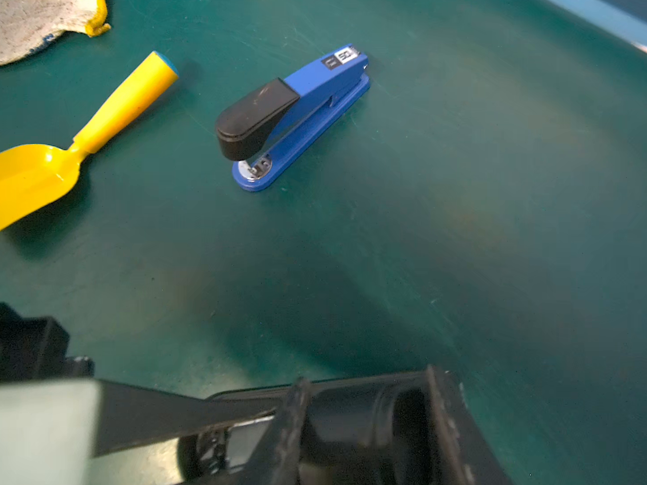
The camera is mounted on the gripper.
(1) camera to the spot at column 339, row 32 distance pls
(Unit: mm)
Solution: Approx. 301 mm.
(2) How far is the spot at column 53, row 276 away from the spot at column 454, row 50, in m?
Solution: Approx. 0.404 m.
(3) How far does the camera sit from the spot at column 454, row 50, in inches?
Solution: Approx. 11.0 in.
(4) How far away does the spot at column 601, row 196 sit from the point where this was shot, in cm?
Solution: Approx. 22.5 cm.
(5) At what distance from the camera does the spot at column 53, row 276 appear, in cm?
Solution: Approx. 26.8 cm.
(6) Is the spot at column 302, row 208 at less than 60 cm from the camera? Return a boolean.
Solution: True
